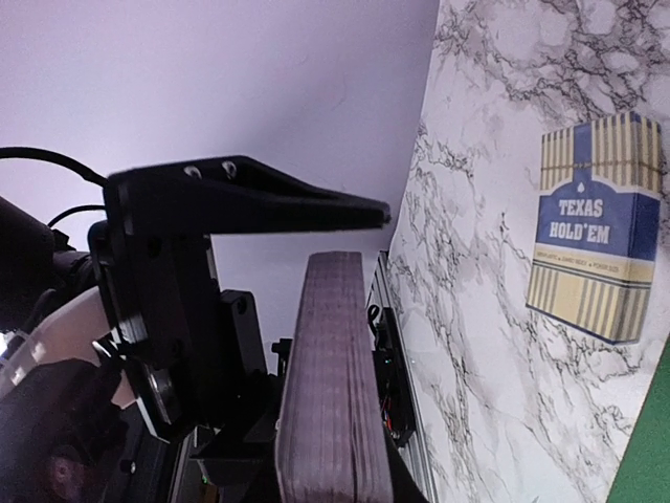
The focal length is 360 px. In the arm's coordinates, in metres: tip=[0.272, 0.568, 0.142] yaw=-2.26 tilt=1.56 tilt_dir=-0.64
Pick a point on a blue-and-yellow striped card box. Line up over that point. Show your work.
Blue-and-yellow striped card box: pixel (594, 257)
Spot straight below the gripper: (627, 410)
Offset right in the image ≈ 0.046 m (measured parallel to the ground, though from here the point appears left of the landing spot)
Offset up in the image ≈ 0.045 m
Image right, in the arm's axes = (cos(yaw), sin(yaw)) = (cos(-2.26), sin(-2.26)) = (-0.636, -0.772)
Image up, in the arm's axes = (-sin(yaw), cos(yaw)) = (0.772, -0.636)
Move = offset right · image right + offset up · image up = 0.046 · (-0.636, -0.772) + 0.045 · (0.772, -0.636) = (0.005, -0.064) m
Target = tip + move = (0.272, 0.568) + (0.005, -0.064) = (0.277, 0.504) m
Distance to move = √(0.005² + (-0.064)²) = 0.064 m
Lined up before the move (within 0.02 m)? 0.064 ≥ 0.02, so no
